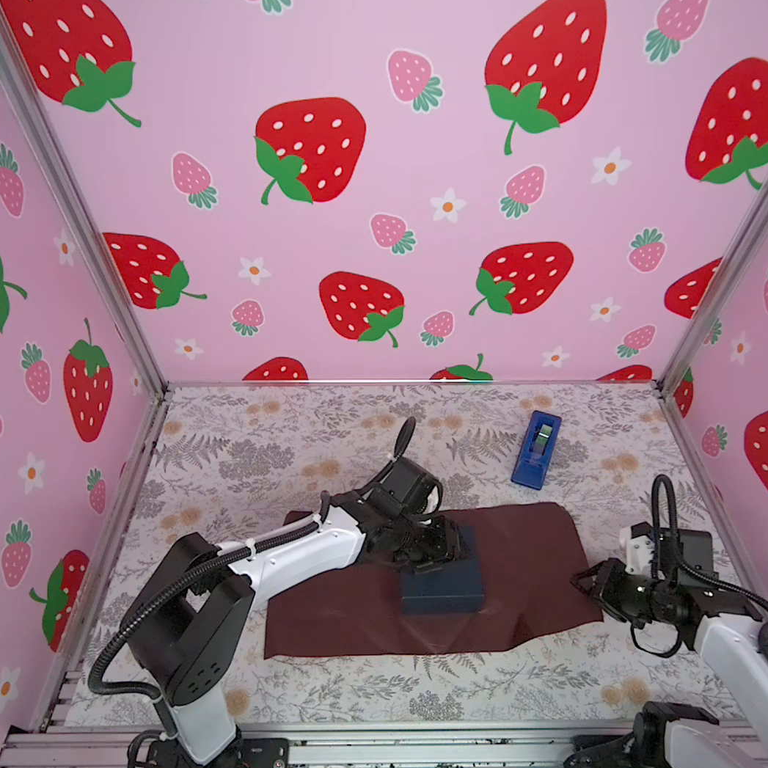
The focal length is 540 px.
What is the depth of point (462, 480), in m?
1.074
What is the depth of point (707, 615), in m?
0.590
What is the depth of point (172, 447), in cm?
112.8
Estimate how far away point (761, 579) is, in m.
0.986
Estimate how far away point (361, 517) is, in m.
0.640
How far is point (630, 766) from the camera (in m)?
0.743
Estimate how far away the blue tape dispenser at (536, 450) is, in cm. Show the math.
Edges: (525, 487), (547, 412)
Actual size ~ 16.5 cm
Apparent size = sqrt((547 - 525)**2 + (487 - 412)**2) = 78 px
Distance from the camera = focal length * actual size / apparent size = 540 * 16.5 / 78 = 114.2 cm
